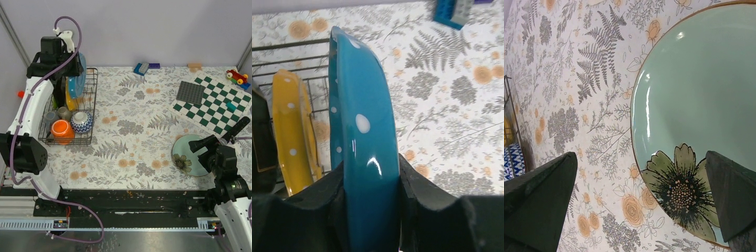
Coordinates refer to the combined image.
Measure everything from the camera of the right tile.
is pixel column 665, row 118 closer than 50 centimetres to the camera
yes
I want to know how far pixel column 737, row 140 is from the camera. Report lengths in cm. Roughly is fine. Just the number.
19
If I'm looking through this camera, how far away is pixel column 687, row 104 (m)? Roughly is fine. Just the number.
0.23
